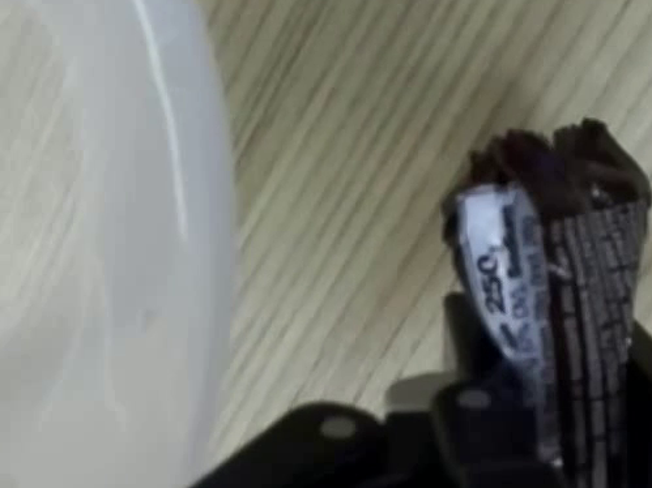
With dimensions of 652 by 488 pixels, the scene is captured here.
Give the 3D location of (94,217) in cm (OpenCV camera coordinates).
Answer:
(-5.0, -0.6, 21.1)

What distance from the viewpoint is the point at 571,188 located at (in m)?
0.143

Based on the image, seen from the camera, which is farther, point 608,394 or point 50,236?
point 50,236

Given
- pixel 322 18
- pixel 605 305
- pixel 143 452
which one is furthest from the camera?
pixel 143 452

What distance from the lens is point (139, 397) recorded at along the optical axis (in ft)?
0.729

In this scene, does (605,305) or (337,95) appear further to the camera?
(337,95)

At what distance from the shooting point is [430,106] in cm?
20.1

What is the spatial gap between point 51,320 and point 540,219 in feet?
0.407

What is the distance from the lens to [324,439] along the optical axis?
0.390ft

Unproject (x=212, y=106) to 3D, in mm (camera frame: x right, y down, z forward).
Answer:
(-16, -19, 134)

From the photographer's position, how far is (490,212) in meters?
0.145

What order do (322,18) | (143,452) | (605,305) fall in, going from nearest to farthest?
(605,305) → (322,18) → (143,452)

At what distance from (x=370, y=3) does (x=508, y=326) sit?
0.084m

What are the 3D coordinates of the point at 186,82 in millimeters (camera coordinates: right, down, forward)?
(-19, -22, 130)

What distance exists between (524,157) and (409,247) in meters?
0.064

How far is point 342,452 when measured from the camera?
116 millimetres

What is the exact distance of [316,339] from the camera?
0.216 m

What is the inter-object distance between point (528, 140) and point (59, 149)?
10.6cm

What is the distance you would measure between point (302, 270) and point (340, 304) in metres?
0.011

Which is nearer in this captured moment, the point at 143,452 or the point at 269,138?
the point at 269,138

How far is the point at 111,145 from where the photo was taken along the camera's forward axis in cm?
20.7

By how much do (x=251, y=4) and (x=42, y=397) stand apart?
0.102 metres

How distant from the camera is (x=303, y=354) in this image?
217 millimetres
